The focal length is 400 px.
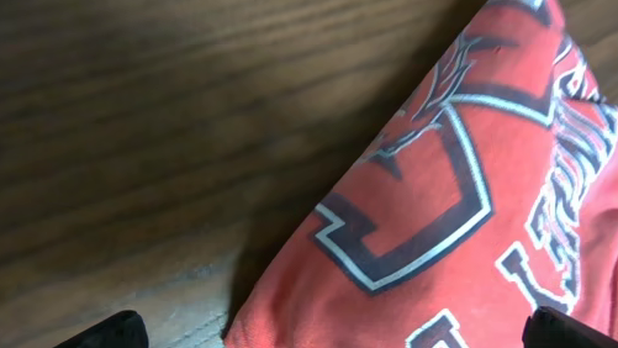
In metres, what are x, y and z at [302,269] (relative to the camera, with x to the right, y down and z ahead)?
(-0.002, 0.032, 0.135)

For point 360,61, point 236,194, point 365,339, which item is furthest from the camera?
point 360,61

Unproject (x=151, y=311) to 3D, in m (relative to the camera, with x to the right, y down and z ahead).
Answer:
(-0.054, 0.047, 0.138)

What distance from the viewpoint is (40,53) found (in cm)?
13.6

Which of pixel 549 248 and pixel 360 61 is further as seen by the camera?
pixel 360 61

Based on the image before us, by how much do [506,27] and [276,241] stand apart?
0.419ft

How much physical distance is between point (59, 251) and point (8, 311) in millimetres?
22

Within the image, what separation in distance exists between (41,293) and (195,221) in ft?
0.166

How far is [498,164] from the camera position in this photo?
0.139 meters

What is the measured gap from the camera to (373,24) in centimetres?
18.0

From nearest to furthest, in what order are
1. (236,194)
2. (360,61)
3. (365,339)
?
(365,339), (236,194), (360,61)

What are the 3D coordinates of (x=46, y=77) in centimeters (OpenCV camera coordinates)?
(-8.5, -3.1, 13.6)

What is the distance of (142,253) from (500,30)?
0.163 m

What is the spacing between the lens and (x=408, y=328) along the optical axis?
0.401ft

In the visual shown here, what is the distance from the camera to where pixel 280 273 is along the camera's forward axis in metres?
0.138

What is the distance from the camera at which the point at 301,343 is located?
12.5 cm

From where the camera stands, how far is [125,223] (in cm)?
13.9

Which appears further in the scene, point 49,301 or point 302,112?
point 302,112

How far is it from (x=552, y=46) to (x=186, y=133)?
0.151 m

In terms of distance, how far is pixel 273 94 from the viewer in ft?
0.527

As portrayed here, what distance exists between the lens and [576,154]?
172mm
